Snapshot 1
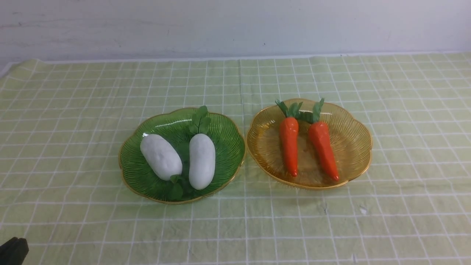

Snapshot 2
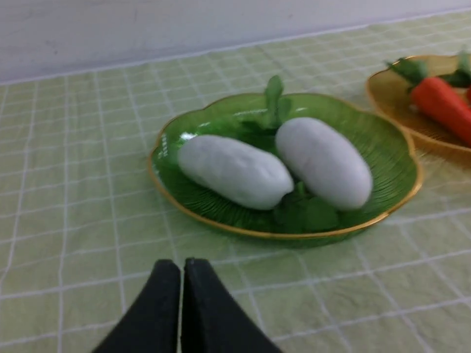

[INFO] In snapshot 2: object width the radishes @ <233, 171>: 2.1 inches
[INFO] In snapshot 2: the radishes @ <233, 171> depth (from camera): 15.5 inches
